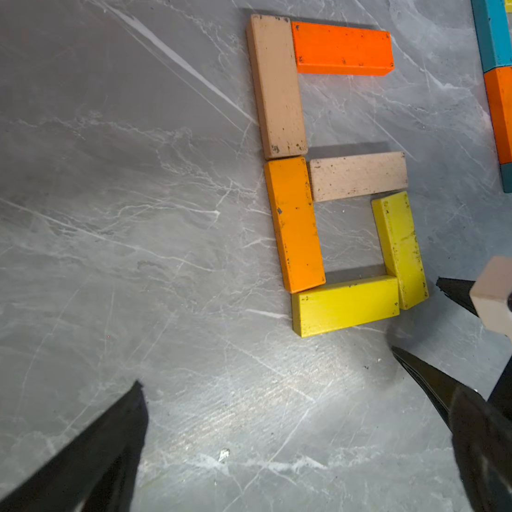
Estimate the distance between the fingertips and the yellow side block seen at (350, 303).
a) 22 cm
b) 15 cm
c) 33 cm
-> b
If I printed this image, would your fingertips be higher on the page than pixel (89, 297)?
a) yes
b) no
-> b
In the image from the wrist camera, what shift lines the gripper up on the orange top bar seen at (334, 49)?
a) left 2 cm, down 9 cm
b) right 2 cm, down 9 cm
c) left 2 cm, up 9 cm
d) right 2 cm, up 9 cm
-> d
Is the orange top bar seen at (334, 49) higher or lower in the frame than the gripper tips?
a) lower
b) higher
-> b
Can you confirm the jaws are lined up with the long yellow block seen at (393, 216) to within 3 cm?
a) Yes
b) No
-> b
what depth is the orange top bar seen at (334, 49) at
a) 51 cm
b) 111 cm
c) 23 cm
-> c
